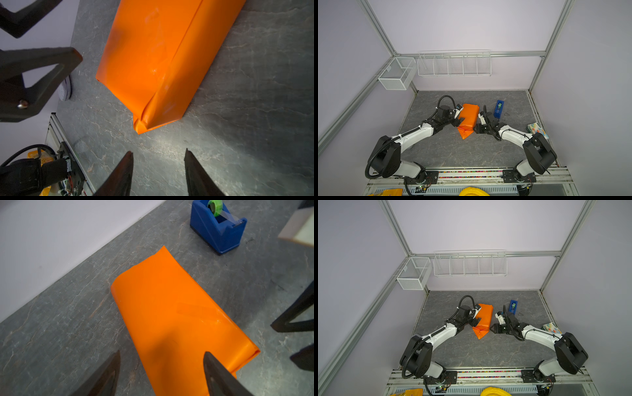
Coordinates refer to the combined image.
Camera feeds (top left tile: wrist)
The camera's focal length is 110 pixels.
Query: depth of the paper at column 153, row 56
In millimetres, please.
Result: Roughly 109 millimetres.
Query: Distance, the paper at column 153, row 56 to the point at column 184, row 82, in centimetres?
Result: Roughly 4.0 centimetres.
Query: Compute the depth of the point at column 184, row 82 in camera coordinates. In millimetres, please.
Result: Roughly 115 millimetres.
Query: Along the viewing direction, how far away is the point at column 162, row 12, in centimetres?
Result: Roughly 10.7 centimetres.
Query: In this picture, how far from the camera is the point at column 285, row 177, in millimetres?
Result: Roughly 106 millimetres.
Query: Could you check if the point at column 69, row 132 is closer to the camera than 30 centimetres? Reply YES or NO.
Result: NO.
